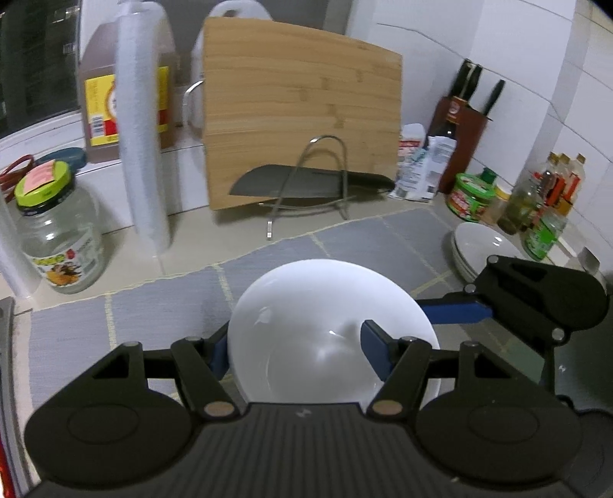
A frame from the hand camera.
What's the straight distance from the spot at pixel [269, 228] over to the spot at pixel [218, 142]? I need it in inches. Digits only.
5.7
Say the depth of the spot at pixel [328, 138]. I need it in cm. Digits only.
39.5
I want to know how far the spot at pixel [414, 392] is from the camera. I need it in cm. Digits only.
6.3
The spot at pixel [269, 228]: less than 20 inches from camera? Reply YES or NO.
YES
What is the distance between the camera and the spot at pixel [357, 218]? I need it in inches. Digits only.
19.0
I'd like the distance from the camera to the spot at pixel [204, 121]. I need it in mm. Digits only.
292
